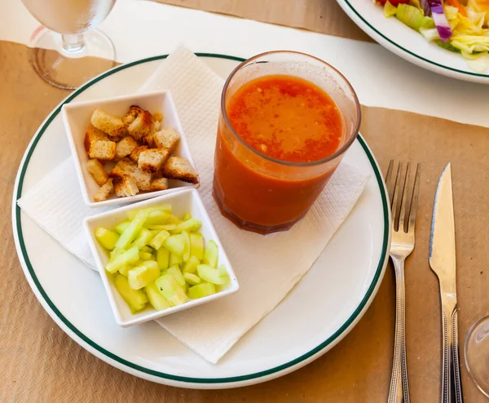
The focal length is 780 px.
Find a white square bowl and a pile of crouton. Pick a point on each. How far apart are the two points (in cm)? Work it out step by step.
White square bowl: pixel (179, 210), depth ≈ 53.1 cm
Pile of crouton: pixel (133, 153), depth ≈ 54.6 cm
Offset in the image plane ≈ 5.2 cm
Depth offset = 54.6 − 53.1 = 1.5 cm
Total distance = √(offset in the image plane² + depth offset²) = √(5.2² + 1.5²) = 5.4 cm
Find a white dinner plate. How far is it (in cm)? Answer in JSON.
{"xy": [149, 341], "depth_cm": 49.0}
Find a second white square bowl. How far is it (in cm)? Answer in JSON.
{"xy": [120, 110], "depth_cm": 55.7}
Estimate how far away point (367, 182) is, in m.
0.564
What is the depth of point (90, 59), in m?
0.634
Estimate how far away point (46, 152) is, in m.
0.548
